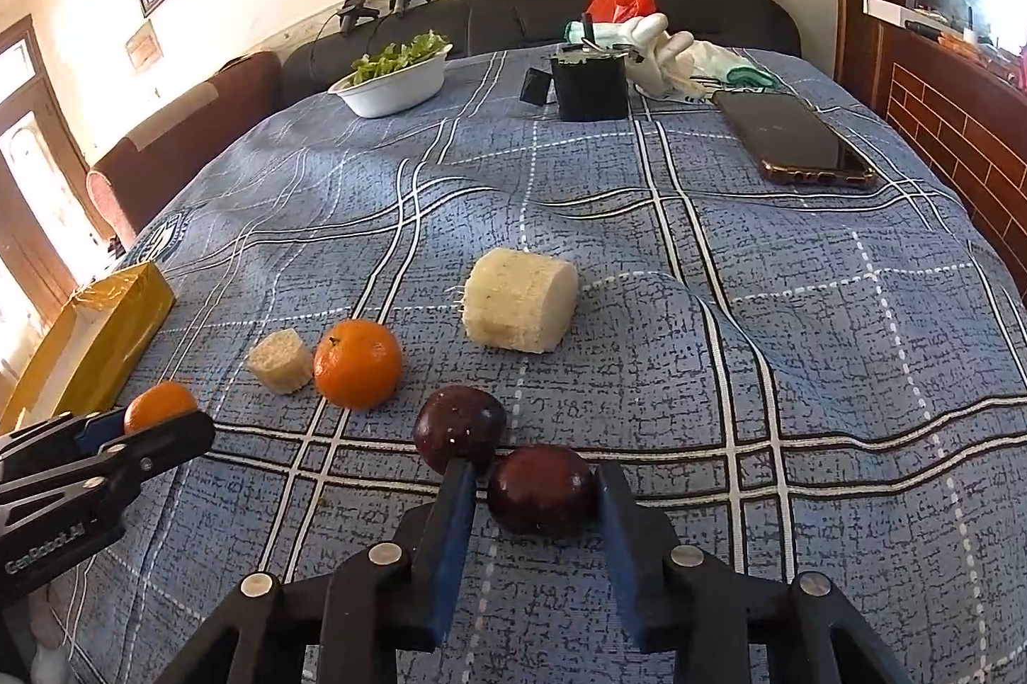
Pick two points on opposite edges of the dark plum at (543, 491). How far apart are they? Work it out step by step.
True size ≈ 2.5 cm
Opposite edges: (538, 535), (549, 445)
Apparent size = √((549 − 538)² + (535 − 445)²) = 91 px
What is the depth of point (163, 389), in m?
0.135
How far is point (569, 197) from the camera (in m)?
0.230
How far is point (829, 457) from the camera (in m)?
0.109
